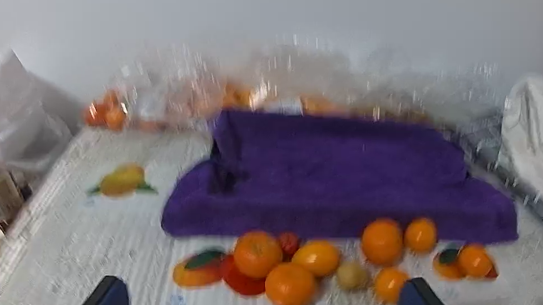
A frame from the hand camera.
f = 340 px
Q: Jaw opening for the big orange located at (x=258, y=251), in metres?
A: 0.040 m
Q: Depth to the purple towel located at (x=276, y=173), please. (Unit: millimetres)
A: 406 mm
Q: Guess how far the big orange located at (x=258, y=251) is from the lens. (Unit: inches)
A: 10.8 in
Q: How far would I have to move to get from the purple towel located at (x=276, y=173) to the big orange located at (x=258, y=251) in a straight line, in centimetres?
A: 14.8 cm
